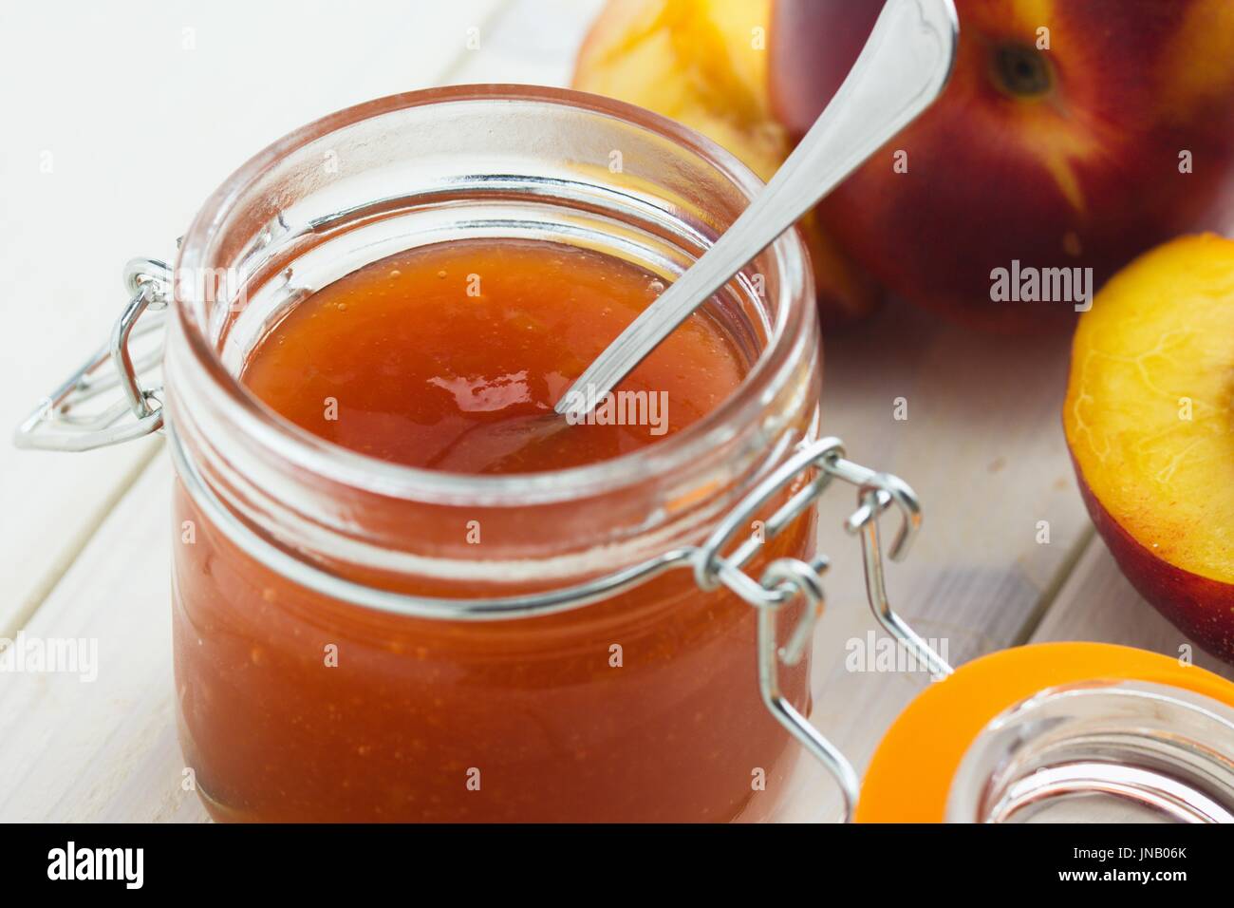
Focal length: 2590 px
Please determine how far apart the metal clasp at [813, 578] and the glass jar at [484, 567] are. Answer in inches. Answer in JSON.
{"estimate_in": 1.5}
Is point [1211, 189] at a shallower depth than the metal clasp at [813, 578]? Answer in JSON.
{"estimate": false}
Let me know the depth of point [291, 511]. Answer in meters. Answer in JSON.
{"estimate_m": 0.312}
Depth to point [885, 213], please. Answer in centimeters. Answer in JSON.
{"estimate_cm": 42.4}
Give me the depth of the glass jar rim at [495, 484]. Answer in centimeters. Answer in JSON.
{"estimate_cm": 30.2}
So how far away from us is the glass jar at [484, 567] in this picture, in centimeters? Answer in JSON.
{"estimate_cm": 30.8}
